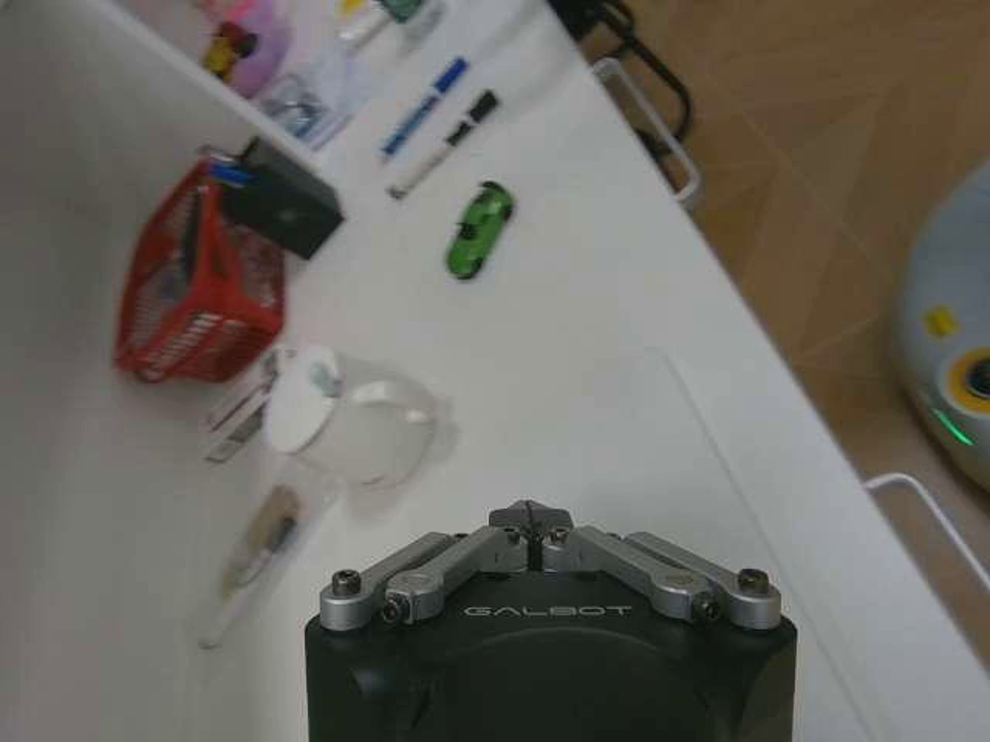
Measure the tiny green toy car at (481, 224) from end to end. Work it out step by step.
True size: about 8.0 cm
Endpoints: (454, 273), (502, 187)
Apparent size = sqrt((502 - 454)^2 + (273 - 187)^2) = 98 px
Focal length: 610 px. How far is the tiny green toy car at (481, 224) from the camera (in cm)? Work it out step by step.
Depth = focal length * true size / apparent size = 610 * 8.0 / 98 = 49.8 cm
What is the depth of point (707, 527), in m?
0.317
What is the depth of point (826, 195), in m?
1.182
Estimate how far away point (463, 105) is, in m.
0.610
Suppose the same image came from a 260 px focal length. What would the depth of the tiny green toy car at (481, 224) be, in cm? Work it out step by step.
Depth = focal length * true size / apparent size = 260 * 8.0 / 98 = 21.2 cm
